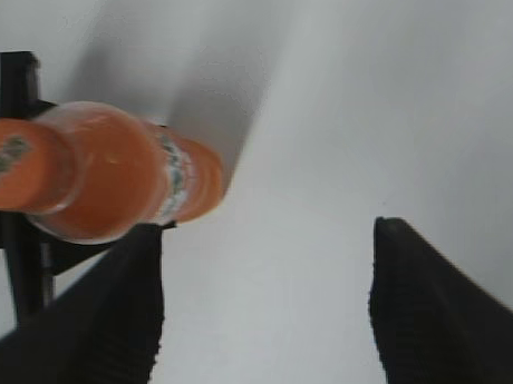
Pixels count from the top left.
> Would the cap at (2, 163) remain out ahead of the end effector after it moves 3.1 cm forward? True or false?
True.
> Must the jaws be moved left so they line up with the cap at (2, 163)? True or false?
True.
